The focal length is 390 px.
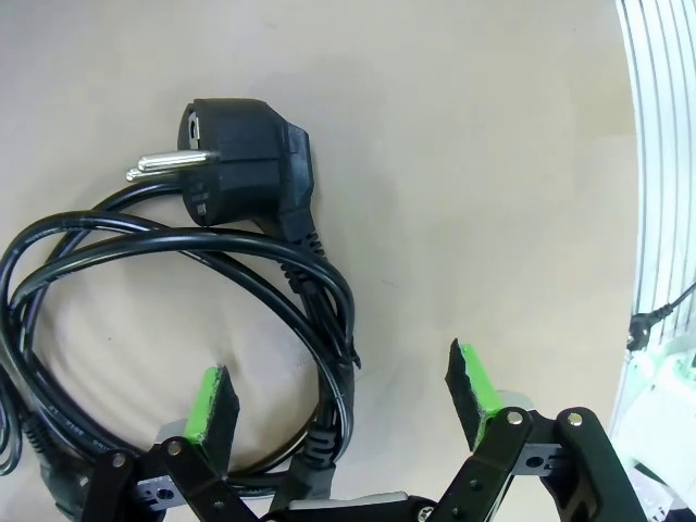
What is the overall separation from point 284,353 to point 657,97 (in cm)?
42.3

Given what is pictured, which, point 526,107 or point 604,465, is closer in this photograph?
point 604,465

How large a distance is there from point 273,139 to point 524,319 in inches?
5.22

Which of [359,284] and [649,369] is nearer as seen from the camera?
[359,284]

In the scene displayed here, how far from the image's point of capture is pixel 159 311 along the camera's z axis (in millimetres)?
145

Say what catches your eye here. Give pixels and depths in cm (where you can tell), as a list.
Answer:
- strands (327,360)
- two-pin plug (241,162): 10.2 cm

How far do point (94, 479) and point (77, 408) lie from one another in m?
0.106

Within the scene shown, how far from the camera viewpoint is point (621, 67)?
136mm

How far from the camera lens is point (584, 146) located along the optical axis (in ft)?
0.479

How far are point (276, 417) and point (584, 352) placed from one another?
0.159m

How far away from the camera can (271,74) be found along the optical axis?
0.407 ft

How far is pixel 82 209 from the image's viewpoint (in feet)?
0.419

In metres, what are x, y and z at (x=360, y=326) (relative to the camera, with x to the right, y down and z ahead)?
(0.004, 0.024, 0.157)

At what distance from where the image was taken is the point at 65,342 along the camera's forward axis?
0.468 feet

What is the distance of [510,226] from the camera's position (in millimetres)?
153

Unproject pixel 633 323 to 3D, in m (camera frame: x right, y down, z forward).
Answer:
(0.297, 0.060, 0.337)

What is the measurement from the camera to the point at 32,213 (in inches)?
4.90

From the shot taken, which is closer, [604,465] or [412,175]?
[604,465]
